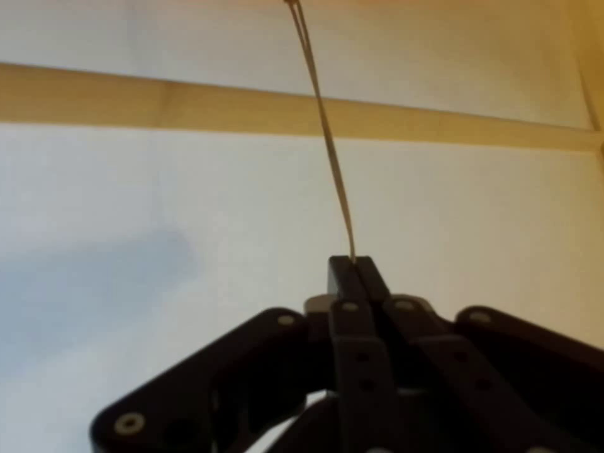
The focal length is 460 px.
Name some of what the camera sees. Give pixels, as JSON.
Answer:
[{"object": "cord", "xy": [327, 132]}]

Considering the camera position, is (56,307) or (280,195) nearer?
(56,307)

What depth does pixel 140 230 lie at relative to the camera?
8.94 inches

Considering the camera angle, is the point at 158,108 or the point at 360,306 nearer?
the point at 360,306

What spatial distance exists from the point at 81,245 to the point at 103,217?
1.7 centimetres

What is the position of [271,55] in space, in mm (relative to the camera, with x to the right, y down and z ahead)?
(-19, -104, 281)

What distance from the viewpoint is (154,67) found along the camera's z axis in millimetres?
229

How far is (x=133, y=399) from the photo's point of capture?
9.0cm

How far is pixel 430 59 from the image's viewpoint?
1.291 ft

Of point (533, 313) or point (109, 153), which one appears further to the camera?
point (533, 313)

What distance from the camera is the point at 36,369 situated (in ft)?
0.620

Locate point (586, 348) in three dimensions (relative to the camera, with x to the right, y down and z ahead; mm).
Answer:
(66, 28, 112)

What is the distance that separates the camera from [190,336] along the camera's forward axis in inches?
9.36

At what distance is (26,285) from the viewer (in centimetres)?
19.2

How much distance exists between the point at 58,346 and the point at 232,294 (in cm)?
9.3

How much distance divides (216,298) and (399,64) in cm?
23.4

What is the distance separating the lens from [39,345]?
0.192 meters

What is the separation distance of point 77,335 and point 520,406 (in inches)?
7.25
